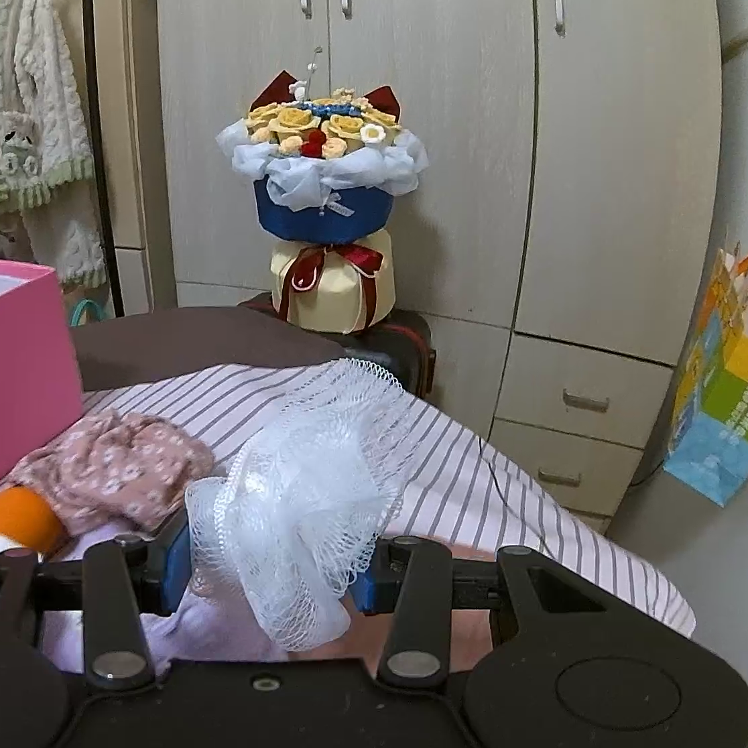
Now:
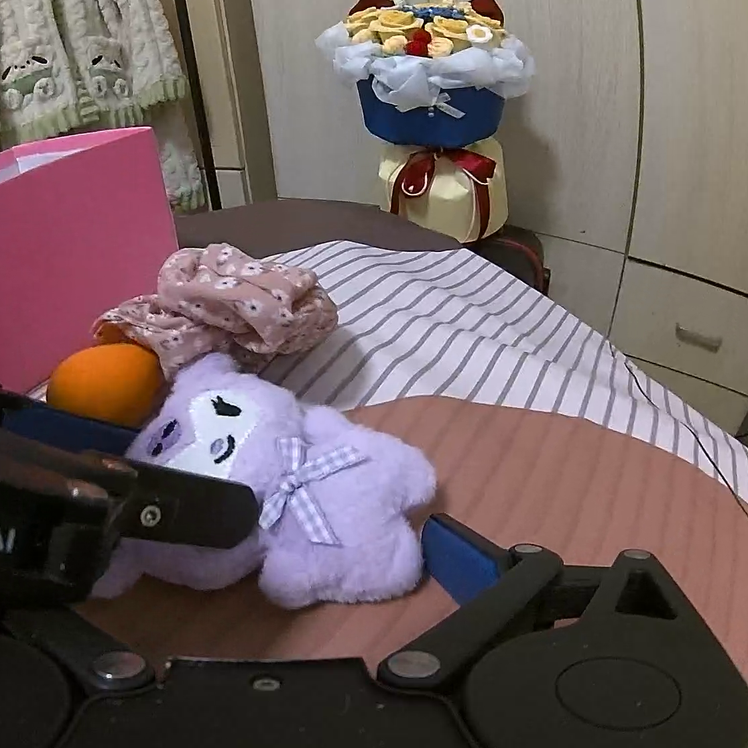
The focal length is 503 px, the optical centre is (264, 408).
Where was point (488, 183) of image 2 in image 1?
[375, 275]
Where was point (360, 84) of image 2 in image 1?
[256, 183]
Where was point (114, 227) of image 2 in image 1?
[21, 366]
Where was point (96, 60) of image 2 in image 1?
[9, 136]
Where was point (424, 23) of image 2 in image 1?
[321, 122]
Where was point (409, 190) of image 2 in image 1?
[299, 284]
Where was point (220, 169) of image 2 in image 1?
[121, 249]
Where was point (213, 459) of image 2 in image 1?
hidden
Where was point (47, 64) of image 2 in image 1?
out of view
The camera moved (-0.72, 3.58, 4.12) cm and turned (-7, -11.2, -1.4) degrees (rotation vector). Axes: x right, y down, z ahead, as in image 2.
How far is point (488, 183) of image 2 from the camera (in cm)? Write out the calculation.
Match in image 1: (375, 275)
Lens distortion: too large to triangulate
Estimated depth ≈ 56.0 cm
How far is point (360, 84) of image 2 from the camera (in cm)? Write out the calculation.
Match in image 1: (256, 183)
Lens distortion: too large to triangulate
Estimated depth ≈ 51.6 cm
